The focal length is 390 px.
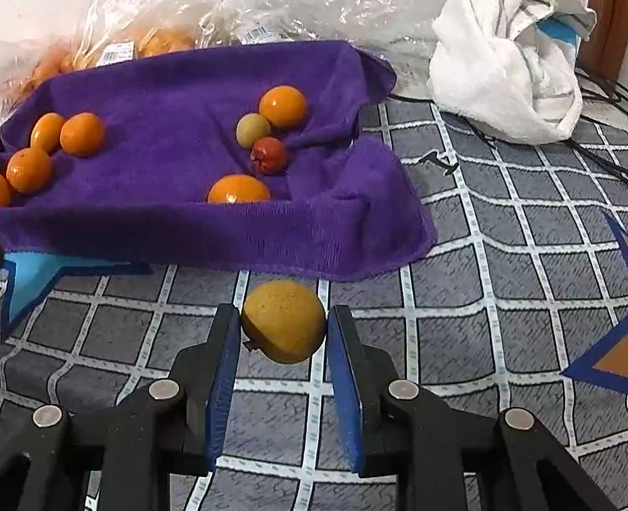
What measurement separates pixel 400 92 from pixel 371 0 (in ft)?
0.448

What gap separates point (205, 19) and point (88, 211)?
30.5 centimetres

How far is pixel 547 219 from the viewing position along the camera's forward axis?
0.214 meters

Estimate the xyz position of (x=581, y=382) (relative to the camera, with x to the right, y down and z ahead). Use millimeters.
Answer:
(130, 64, 148)

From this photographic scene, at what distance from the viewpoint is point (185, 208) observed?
0.189m

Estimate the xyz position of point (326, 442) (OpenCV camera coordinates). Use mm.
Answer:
(6, 79, 149)

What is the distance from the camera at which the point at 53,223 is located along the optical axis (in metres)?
0.195

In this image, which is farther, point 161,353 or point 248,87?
point 248,87

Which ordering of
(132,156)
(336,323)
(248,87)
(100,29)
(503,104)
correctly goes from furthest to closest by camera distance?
(100,29)
(248,87)
(132,156)
(503,104)
(336,323)

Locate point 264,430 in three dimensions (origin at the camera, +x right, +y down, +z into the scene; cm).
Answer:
(-2.0, 7.5, 15.3)

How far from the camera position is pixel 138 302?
0.197 meters

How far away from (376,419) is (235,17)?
40.4cm

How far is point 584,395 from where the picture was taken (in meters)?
0.144

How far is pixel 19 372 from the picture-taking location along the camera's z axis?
0.164 meters

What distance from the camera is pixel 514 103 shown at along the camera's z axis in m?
0.228

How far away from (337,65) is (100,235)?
219mm

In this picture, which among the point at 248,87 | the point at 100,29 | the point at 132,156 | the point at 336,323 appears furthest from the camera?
the point at 100,29

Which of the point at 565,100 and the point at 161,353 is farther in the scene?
the point at 565,100

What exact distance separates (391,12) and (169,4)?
26.2 cm

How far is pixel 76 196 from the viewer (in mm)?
246

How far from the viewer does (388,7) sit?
0.350 metres

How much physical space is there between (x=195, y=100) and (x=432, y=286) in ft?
0.840

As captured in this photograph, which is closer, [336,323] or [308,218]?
[336,323]
